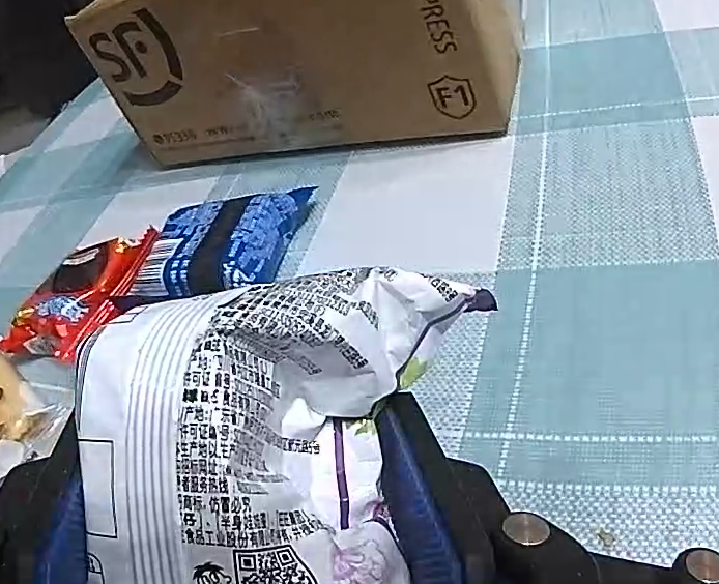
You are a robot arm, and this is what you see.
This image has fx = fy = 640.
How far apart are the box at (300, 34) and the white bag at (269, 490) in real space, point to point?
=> 0.225 metres
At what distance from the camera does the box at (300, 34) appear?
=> 0.266 metres
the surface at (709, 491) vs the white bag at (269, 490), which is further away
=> the surface at (709, 491)
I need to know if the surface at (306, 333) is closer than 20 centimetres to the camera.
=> yes
